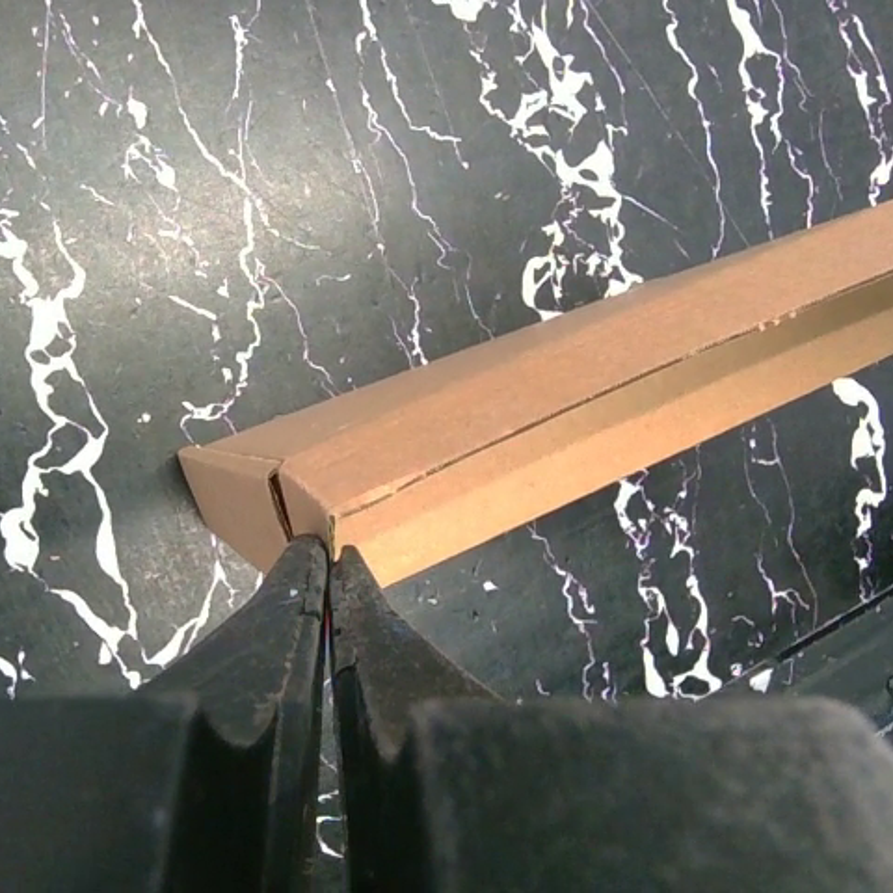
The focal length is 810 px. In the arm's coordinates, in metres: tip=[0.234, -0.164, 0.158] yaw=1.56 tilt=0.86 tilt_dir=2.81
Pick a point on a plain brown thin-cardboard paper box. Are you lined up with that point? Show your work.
Plain brown thin-cardboard paper box: pixel (421, 464)
Where the gripper would land, going straight down: (190, 477)
Offset right in the picture ≈ 0.015 m
Offset up in the picture ≈ 0.016 m
Picture right, in the arm's axes = (cos(yaw), sin(yaw)) = (cos(1.56), sin(1.56)) = (0.011, 1.000)
Picture up, in the arm's axes = (-sin(yaw), cos(yaw)) = (-1.000, 0.011)
Move = offset right · picture right + offset up · picture up = 0.015 · (0.011, 1.000) + 0.016 · (-1.000, 0.011) = (-0.016, 0.015) m
Target = tip + move = (0.234, -0.164) + (-0.016, 0.015) = (0.218, -0.149) m
Length of the move = √((-0.016)² + 0.015²) = 0.022 m
Lined up (within 0.02 m)? 0.022 ≥ 0.02, so no
